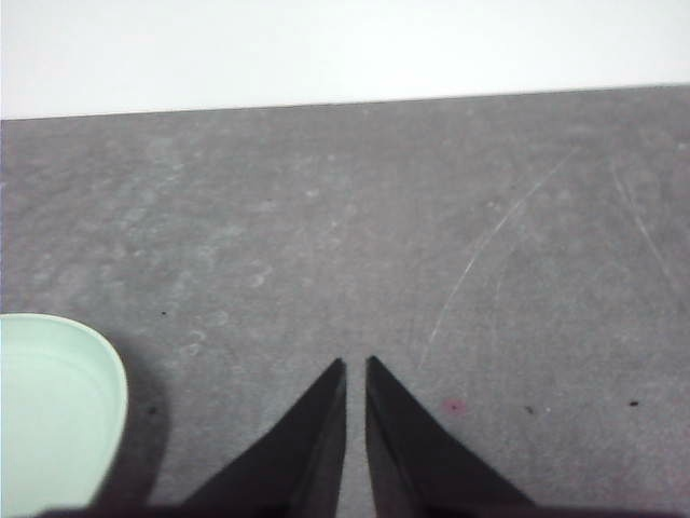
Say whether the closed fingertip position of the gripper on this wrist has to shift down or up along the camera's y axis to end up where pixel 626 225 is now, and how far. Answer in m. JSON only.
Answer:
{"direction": "up", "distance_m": 0.056}

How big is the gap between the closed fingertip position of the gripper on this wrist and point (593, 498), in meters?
0.158

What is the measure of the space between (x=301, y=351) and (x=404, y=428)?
217 mm

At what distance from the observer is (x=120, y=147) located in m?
0.605

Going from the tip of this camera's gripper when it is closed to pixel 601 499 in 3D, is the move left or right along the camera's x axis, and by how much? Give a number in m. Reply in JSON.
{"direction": "right", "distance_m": 0.107}

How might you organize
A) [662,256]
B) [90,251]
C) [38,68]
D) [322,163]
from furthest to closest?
[38,68] → [322,163] → [90,251] → [662,256]

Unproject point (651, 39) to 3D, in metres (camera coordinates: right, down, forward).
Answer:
(0.394, -0.288, 0.643)

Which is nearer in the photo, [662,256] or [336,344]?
[336,344]

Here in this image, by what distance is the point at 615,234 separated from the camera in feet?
1.262

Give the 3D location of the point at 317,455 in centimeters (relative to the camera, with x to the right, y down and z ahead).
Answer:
(-0.6, 3.3, 8.0)

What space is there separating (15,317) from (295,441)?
283 millimetres

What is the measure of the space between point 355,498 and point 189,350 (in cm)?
14.1

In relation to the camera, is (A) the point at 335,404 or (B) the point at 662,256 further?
(B) the point at 662,256

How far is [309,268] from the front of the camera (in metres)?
0.369

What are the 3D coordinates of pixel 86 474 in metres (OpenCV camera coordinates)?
(-0.127, 0.103, 0.232)

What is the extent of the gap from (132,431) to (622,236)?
366 millimetres

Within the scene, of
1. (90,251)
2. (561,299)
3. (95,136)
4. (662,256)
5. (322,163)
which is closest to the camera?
(561,299)

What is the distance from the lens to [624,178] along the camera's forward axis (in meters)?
0.465

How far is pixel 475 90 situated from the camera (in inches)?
27.09

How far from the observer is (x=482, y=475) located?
0.238ft

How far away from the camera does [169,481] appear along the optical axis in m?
0.229

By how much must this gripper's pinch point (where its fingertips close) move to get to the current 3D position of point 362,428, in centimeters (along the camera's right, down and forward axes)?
(0.4, 5.8, 12.5)

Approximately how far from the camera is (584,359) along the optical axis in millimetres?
279

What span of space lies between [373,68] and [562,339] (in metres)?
0.500

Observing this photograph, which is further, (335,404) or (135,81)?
(135,81)

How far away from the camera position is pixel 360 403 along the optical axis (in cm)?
26.2

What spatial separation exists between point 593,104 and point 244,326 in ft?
1.854
